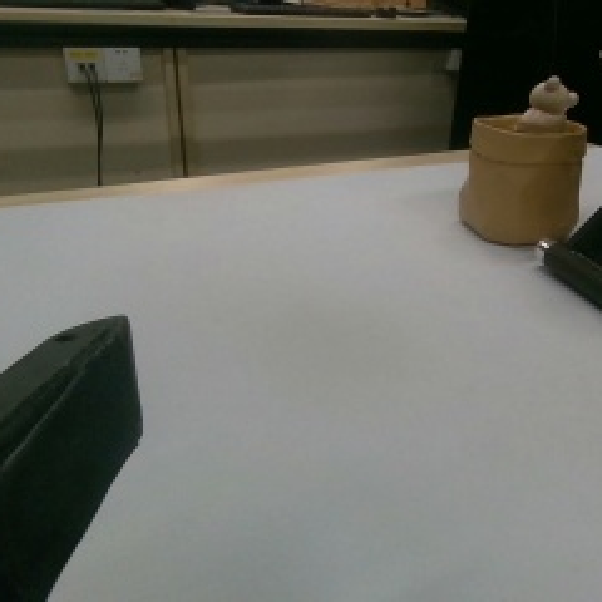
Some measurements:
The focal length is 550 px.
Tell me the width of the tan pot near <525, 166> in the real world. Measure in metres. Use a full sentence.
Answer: Edge to edge, the tan pot near <525, 166> spans 0.074 metres.
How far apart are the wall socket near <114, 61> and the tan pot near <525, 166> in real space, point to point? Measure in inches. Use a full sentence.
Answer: distance from the wall socket near <114, 61> to the tan pot near <525, 166> is roughly 49.3 inches
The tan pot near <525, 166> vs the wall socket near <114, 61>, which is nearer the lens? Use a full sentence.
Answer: From the camera's viewpoint, the closer of the tan pot near <525, 166> and the wall socket near <114, 61> is the tan pot.
